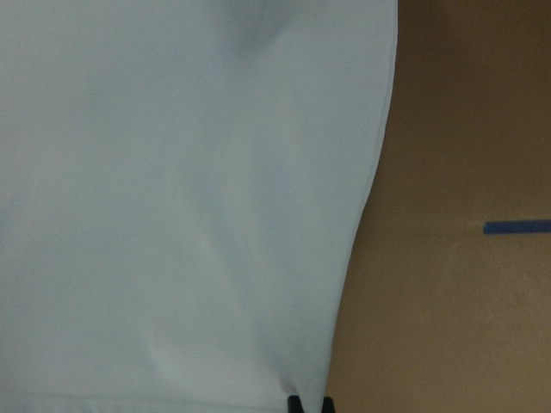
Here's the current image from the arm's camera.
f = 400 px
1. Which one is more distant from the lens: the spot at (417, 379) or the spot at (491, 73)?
The spot at (417, 379).
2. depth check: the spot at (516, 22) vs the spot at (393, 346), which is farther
The spot at (393, 346).
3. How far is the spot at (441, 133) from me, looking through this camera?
0.287 m.
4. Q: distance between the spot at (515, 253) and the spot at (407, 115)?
0.126 m.
